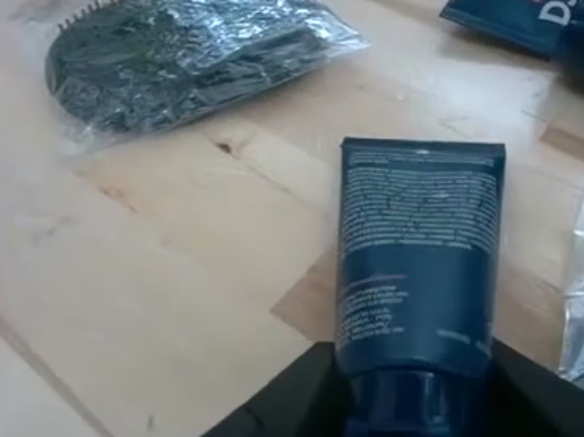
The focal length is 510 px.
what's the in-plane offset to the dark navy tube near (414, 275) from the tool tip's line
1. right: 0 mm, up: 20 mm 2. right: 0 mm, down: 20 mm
1

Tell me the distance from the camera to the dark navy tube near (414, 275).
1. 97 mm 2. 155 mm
1

